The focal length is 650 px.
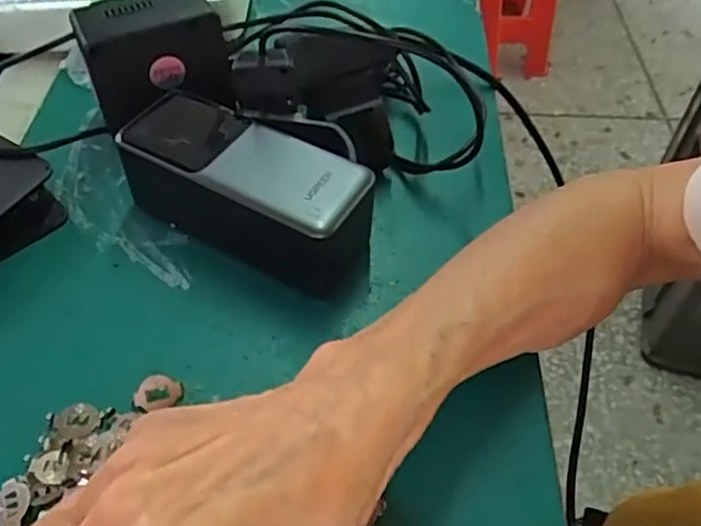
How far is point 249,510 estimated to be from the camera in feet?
0.595

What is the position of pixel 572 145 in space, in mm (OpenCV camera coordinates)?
(552, -293, 1625)

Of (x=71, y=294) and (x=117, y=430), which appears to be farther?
(x=71, y=294)

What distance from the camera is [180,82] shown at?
37.2 cm

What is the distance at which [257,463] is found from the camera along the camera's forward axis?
0.190m

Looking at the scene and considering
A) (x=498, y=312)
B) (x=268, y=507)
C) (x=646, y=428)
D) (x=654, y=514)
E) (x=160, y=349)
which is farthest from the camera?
(x=646, y=428)

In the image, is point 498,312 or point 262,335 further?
point 262,335

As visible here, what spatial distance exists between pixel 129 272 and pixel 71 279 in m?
0.029

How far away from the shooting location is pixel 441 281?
267mm

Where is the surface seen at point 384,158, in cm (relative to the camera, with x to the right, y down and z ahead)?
(2.0, -6.1, 38.3)

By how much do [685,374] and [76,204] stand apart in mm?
1139

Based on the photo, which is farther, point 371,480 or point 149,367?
point 149,367

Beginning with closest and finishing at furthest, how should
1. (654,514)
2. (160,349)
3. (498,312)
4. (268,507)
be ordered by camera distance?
(268,507)
(498,312)
(160,349)
(654,514)

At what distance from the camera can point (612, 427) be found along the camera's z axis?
1115 millimetres

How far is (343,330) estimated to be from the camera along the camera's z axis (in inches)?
12.64

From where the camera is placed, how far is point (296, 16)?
367 millimetres

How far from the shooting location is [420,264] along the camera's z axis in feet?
1.141

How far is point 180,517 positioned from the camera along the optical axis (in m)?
0.179

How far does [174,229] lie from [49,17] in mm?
195

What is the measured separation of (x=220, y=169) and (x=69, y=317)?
0.344ft

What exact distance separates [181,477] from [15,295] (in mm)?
187

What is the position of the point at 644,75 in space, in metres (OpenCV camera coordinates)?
(0.826, -0.526, 1.834)

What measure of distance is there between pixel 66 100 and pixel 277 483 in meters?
0.335
